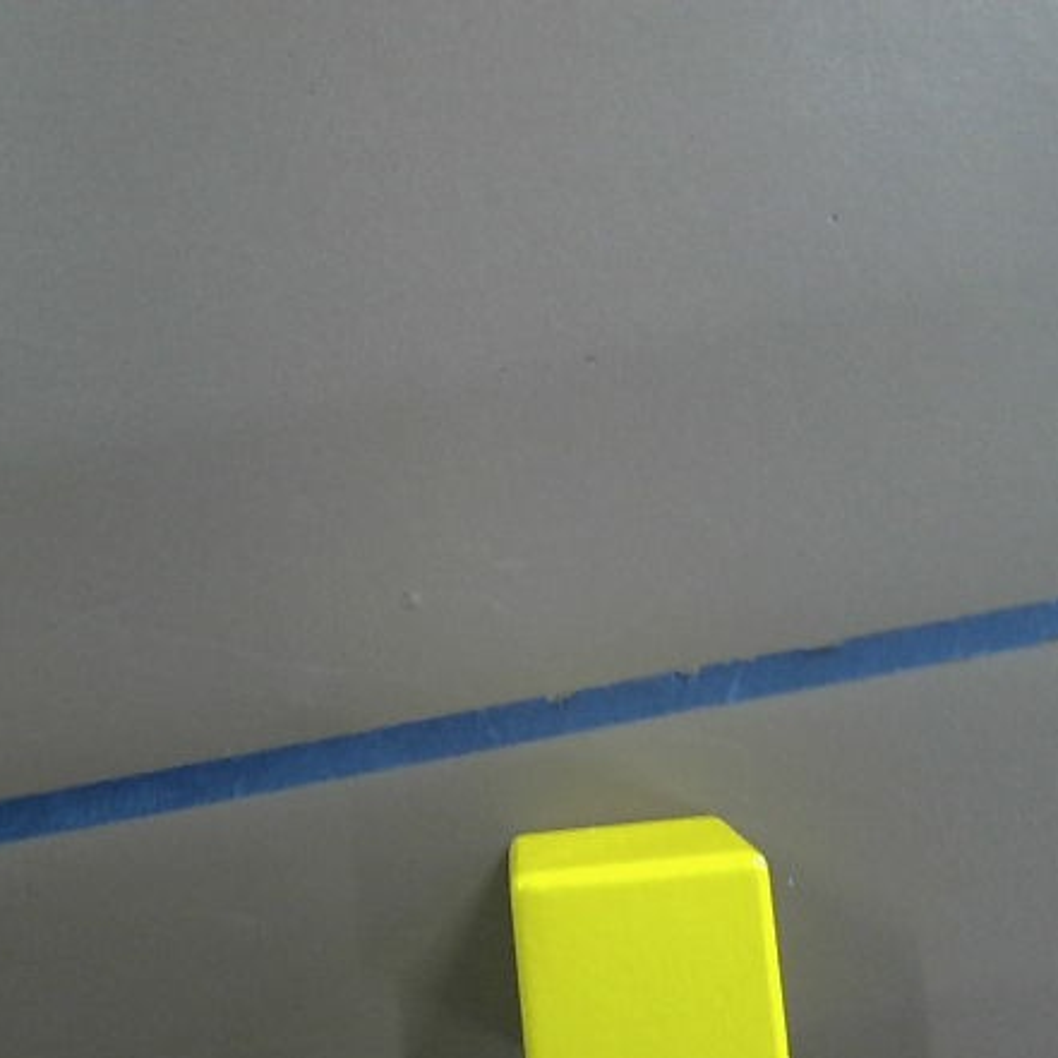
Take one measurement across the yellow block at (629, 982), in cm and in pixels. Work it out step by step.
True span ≈ 4.8 cm
Edge pixels: (519, 994), (777, 967)
Span in the image = √((777 - 519)² + (994 - 967)²) = 259 px
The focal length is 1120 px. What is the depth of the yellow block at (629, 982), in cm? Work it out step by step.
Distance from the camera = focal length × true span / span in the image = 1120 × 4.8 / 259 = 20.8 cm
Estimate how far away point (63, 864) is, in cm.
25.1
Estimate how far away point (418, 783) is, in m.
0.25
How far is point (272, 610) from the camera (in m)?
0.26
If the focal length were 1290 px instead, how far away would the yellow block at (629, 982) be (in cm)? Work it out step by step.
Distance from the camera = focal length × true span / span in the image = 1290 × 4.8 / 259 = 23.9 cm
